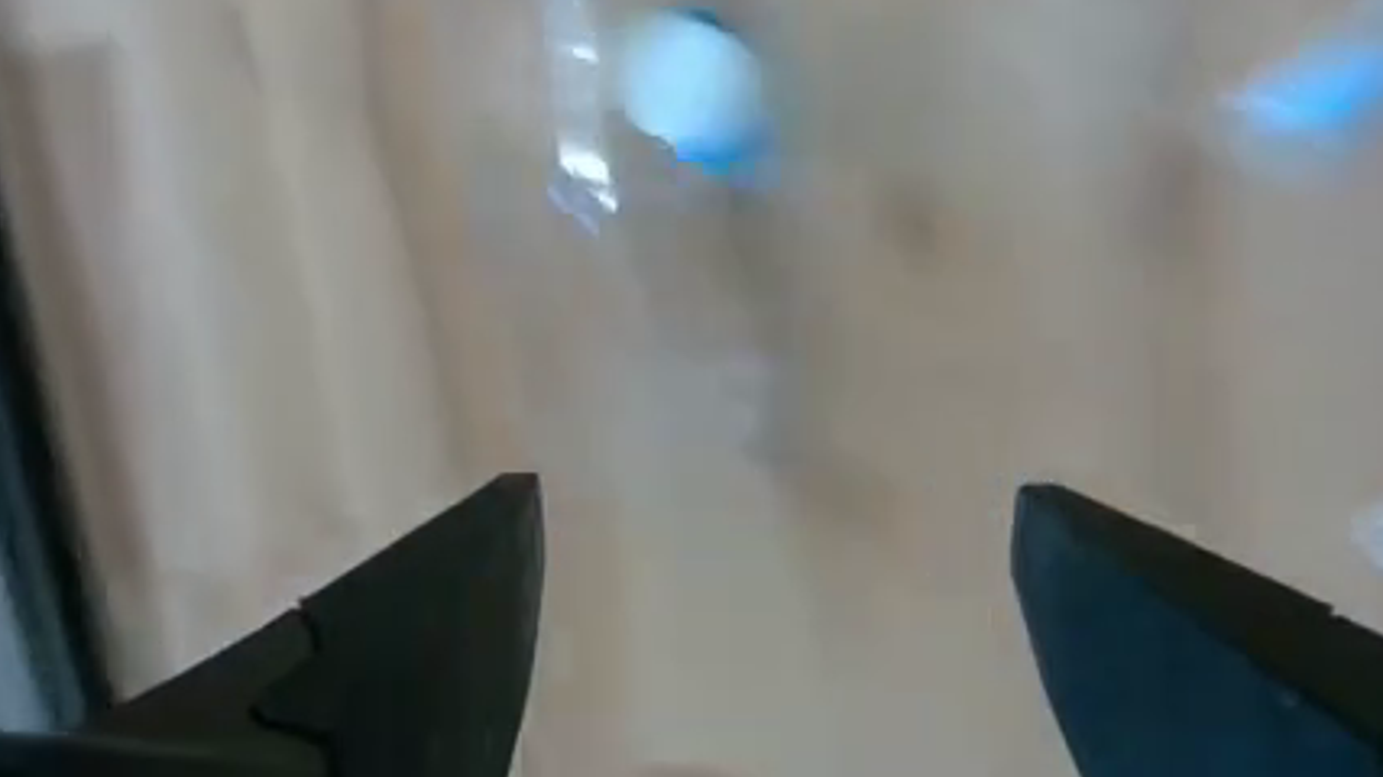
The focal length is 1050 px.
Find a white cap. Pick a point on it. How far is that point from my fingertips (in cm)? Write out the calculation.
Where the fingertips would meet: at (783, 524), depth ~ 11.0 cm
White cap: at (685, 85), depth ~ 32.7 cm
Ahead = object depth - fingertip depth = 32.7 - 11.0 = 21.7 cm
Right of the fingertips ~ -1.1 cm
Down from the fingertips ~ -9.8 cm
Total distance = sqrt(ahead**2 + right**2 + down**2) = sqrt(21.7**2 + (-1.1)**2 + (-9.8)**2) = 23.8 cm
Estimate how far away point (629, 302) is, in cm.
34.1
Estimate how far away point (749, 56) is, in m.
0.322
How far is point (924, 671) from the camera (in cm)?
34.6
